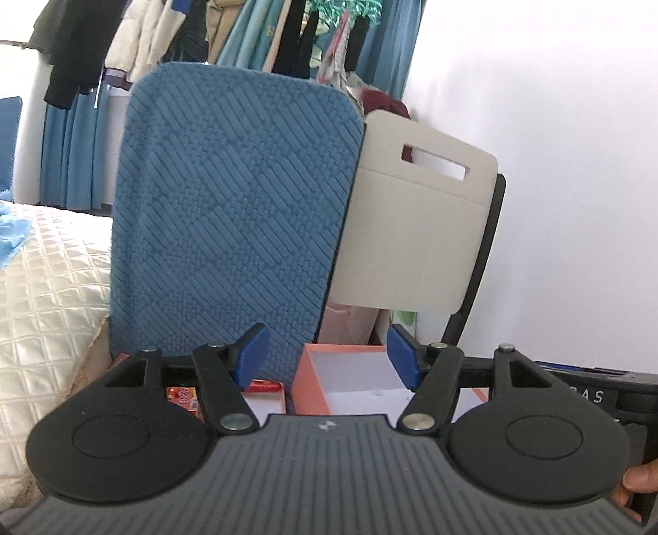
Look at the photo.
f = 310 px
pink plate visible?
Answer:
No
How far into the scene is the blue textured cushion at (230, 214), counting from the camera?
Answer:
Around 38.1 cm.
Where in the image do you see an open salmon-coloured box, and how far from the camera (in cm)?
Answer:
(313, 383), 41.3 cm
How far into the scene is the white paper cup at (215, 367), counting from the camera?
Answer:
I'd need a view that shows the white paper cup, and this one doesn't.
